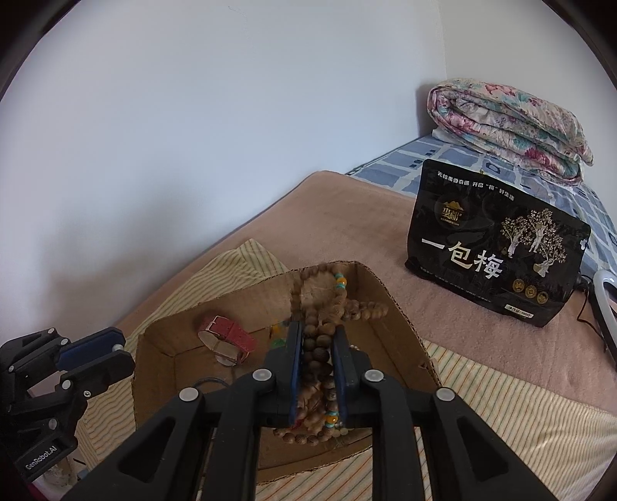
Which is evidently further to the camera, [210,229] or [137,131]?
[210,229]

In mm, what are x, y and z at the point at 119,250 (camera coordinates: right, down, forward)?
(-300, -27, 284)

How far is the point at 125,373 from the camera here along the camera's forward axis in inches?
3.87

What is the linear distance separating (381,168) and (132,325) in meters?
0.667

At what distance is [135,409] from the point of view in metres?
0.144

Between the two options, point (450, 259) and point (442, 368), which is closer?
point (442, 368)

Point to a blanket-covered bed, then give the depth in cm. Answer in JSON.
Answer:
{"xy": [366, 216], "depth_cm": 40.2}

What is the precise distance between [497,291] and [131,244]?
0.519 metres

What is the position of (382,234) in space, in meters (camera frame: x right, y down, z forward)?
(0.115, -0.052, 0.362)

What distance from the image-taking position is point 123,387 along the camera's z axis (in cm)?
21.8

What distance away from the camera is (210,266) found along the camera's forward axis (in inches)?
14.14

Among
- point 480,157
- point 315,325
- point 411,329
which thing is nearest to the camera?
point 315,325

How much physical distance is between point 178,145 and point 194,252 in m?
0.194

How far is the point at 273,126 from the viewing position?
0.390m

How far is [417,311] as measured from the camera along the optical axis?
0.852ft

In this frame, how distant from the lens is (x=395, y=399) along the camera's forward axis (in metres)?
0.061

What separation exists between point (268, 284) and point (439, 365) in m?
0.197

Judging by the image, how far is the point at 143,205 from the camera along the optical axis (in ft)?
0.947
